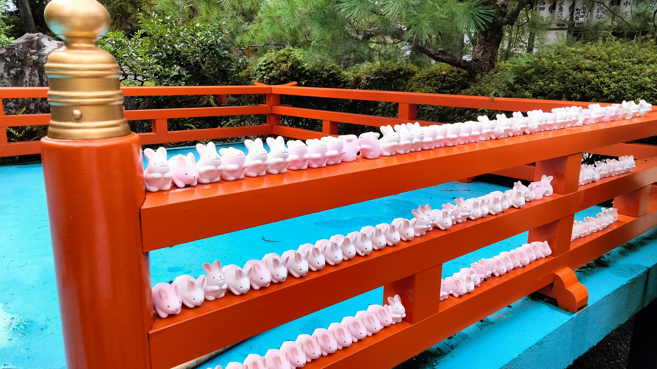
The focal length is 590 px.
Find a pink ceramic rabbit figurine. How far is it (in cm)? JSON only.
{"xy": [157, 170], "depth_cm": 85.6}
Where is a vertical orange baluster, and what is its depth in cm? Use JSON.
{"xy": [417, 293], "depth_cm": 112.9}
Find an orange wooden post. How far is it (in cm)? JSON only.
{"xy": [560, 187], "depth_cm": 142.0}
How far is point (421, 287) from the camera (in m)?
1.136
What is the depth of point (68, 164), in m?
0.780
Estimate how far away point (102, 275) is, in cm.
80.6
